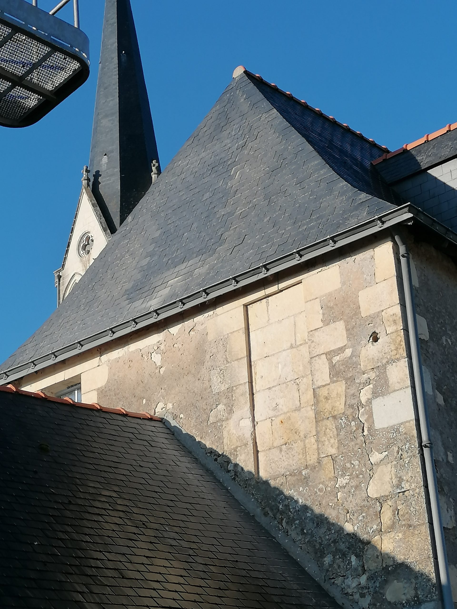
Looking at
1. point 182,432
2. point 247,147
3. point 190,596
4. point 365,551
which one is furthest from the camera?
point 247,147

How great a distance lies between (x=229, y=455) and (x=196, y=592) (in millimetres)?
2719

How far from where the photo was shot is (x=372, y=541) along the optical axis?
7.94 m

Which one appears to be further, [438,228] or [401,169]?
[401,169]

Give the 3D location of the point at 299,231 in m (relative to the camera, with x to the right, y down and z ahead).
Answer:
(0.76, -0.78, 9.52)

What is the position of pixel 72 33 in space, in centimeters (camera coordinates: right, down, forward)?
(-100, -175, 577)

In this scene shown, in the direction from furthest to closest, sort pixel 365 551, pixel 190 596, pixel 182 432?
pixel 182 432 > pixel 365 551 > pixel 190 596

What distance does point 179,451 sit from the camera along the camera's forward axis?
9.52 m

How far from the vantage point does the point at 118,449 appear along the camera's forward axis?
8.71 metres

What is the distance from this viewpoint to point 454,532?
7879 millimetres

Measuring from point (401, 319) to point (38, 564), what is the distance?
4.07 meters

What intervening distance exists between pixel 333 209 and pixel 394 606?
13.1 feet

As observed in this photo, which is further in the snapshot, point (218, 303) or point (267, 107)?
point (267, 107)

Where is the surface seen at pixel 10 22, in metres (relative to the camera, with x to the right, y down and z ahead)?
(-1.31, -1.70, 5.38)

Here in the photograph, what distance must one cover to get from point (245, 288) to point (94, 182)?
20.0m

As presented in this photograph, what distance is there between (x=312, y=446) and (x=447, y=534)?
61.6 inches

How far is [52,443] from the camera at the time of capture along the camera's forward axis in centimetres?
817

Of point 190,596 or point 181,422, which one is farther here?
point 181,422

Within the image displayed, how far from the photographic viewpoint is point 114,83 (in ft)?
97.3

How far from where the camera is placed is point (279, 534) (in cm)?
866

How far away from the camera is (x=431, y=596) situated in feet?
24.3

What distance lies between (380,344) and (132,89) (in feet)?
75.6

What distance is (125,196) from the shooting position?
92.0ft
